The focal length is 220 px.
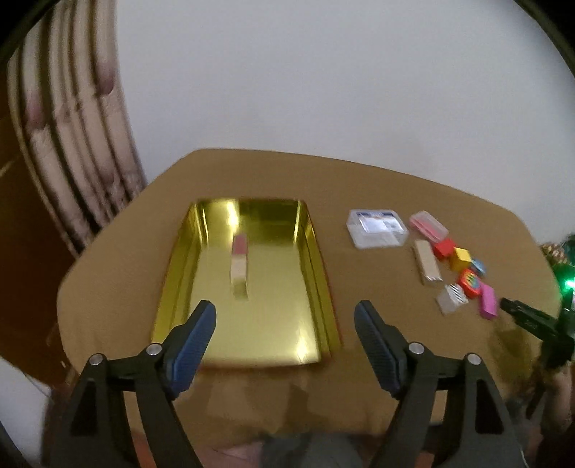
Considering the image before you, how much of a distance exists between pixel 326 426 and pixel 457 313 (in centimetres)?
24.1

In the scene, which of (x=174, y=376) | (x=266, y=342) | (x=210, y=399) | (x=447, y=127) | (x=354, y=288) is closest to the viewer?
(x=174, y=376)

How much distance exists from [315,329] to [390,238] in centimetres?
19.0

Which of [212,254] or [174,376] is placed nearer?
[174,376]

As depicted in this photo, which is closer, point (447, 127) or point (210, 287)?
point (210, 287)

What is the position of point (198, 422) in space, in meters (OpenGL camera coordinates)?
(-0.087, -0.181, -0.144)

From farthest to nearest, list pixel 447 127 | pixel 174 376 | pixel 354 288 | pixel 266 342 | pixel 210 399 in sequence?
pixel 447 127
pixel 354 288
pixel 266 342
pixel 210 399
pixel 174 376

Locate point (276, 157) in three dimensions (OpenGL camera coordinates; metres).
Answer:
(-0.029, 0.210, -0.582)

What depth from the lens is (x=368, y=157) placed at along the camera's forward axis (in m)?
0.585

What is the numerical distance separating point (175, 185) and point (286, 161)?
28.7 cm

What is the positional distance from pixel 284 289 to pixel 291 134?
0.472 meters

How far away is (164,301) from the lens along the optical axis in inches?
8.34

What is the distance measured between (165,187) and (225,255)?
0.921 ft

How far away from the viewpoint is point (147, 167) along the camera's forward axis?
73.7cm

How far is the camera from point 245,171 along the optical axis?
508mm

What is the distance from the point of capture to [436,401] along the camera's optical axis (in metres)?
0.155

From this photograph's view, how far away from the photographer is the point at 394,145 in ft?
1.771

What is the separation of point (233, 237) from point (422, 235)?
335mm

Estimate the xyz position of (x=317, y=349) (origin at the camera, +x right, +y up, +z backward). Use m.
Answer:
(0.032, -0.122, -0.213)

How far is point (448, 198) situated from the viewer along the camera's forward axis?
49.5cm

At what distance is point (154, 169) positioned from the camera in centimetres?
73.9

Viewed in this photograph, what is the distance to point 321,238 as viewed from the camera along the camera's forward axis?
34.6cm

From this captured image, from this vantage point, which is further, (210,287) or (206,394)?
(210,287)
